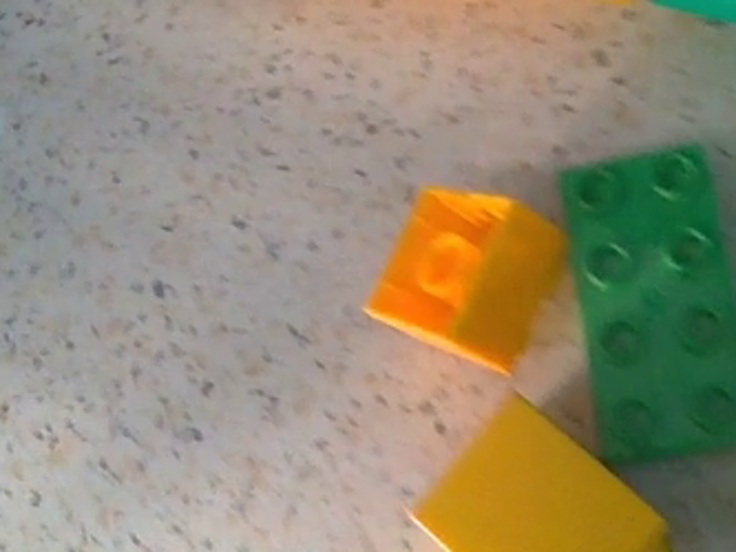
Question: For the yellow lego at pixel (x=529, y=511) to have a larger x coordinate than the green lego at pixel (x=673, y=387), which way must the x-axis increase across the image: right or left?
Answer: left

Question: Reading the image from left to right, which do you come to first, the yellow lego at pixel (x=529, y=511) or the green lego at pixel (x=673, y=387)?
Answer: the yellow lego

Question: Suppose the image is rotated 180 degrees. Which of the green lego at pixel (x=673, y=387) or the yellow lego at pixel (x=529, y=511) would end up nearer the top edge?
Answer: the yellow lego

